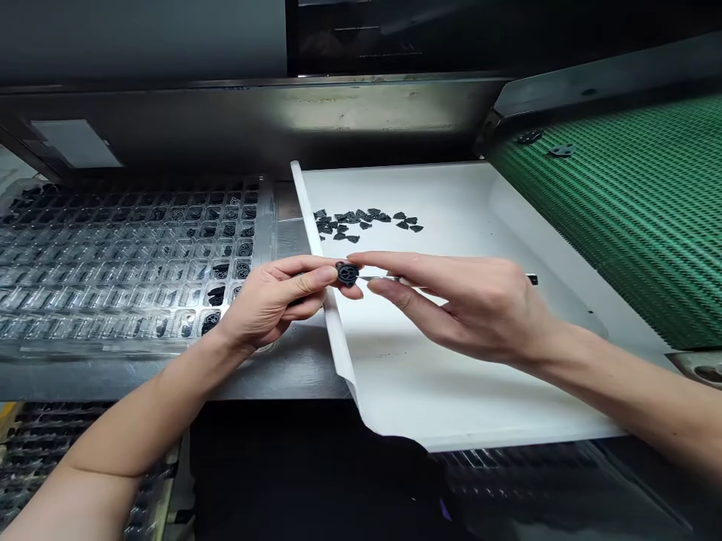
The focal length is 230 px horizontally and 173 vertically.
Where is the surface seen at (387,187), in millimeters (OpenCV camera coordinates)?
(46, -220, 502)

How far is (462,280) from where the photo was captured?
0.167 m

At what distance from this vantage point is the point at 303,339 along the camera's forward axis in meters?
0.319

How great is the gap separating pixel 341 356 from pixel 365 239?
0.916ft

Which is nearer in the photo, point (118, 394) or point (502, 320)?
point (502, 320)

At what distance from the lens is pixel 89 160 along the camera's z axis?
29.5 cm

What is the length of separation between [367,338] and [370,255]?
20.5cm

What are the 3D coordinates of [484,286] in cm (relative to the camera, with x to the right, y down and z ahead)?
(6.8, 1.2, 16.7)

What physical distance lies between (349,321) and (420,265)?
0.682ft

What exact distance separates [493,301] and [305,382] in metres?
0.252

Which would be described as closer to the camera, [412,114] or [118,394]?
[118,394]

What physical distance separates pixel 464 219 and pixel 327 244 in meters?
0.263

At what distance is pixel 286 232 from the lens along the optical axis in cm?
43.5

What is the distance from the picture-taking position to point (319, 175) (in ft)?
1.560

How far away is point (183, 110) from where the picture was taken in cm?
79.4

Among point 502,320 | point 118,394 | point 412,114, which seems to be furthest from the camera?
point 412,114

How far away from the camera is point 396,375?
10.42 inches

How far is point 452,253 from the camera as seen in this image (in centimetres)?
45.7

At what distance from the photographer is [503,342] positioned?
0.183 m

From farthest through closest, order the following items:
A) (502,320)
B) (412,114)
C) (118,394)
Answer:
(412,114) → (118,394) → (502,320)

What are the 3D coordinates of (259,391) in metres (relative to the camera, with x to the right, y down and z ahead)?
(-0.125, 0.202, 0.272)

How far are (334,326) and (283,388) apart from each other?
0.153m
